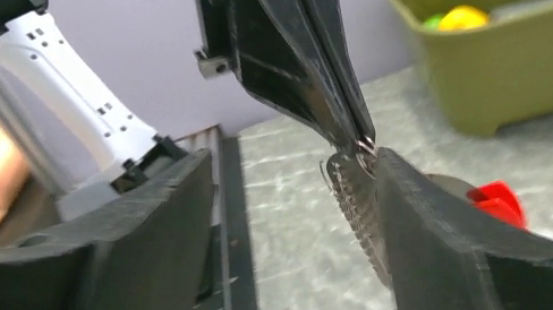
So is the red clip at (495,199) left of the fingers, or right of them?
right
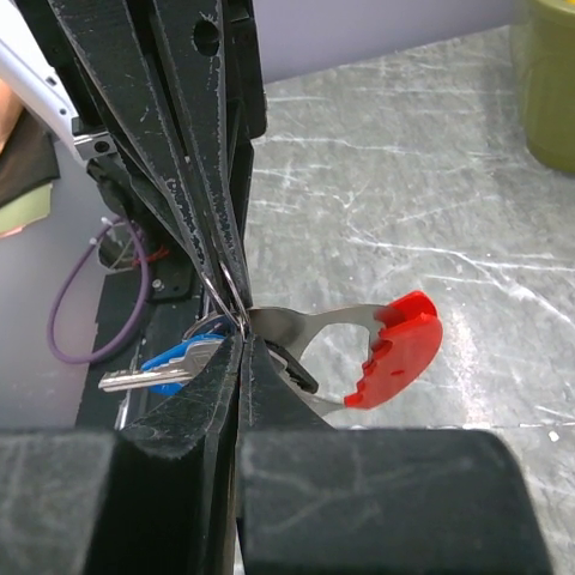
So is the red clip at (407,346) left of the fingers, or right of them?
right
